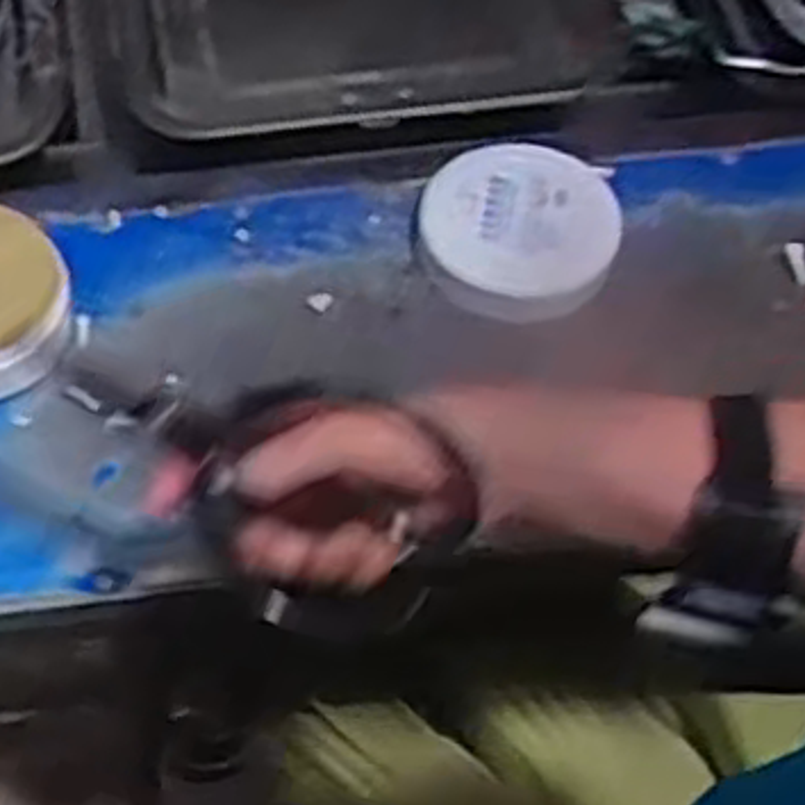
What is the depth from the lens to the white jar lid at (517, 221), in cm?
73.9
